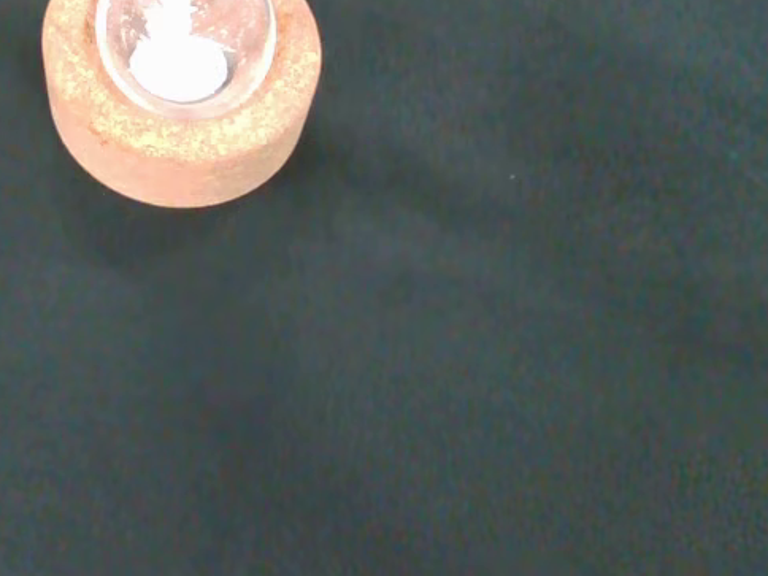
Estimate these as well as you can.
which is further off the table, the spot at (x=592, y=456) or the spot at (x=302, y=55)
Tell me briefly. It's the spot at (x=302, y=55).
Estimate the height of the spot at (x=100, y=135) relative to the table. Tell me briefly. Its height is 1.0 inches.
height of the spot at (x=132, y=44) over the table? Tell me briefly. Its height is 1.4 inches.
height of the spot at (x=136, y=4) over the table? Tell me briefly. Its height is 1.8 inches.
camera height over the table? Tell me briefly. It's 10.2 inches up.
